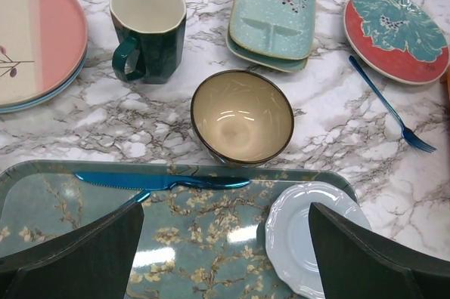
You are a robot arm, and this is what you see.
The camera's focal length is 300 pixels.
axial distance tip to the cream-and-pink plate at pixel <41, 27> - 12.5 inches.
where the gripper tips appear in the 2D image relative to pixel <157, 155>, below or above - Below.
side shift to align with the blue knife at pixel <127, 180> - Left by 5.1 inches.
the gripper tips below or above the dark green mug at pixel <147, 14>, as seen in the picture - Below.
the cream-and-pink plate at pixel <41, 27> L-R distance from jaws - Left by 10.0 inches.
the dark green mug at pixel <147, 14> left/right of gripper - Left.
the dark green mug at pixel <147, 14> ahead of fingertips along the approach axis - 10.6 inches.
